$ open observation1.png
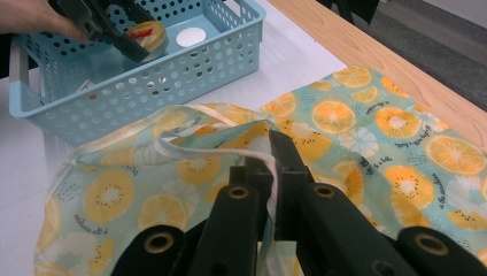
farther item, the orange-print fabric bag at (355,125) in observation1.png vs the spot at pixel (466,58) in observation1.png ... The spot at pixel (466,58) in observation1.png.
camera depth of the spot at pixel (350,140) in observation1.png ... 11.0 inches.
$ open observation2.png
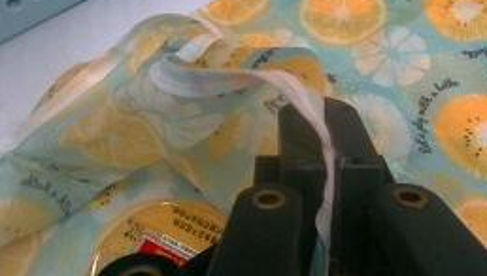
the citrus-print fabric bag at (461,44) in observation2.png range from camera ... 8.3 inches.
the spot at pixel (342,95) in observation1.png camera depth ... 12.4 inches.
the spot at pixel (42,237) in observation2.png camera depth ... 8.1 inches.
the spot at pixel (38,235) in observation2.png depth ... 8.2 inches.
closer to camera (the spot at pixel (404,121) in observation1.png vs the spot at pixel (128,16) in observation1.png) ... The spot at pixel (404,121) in observation1.png.
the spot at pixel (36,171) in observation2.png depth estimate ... 7.6 inches.
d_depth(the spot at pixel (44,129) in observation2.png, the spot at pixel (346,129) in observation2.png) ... 3.5 inches.
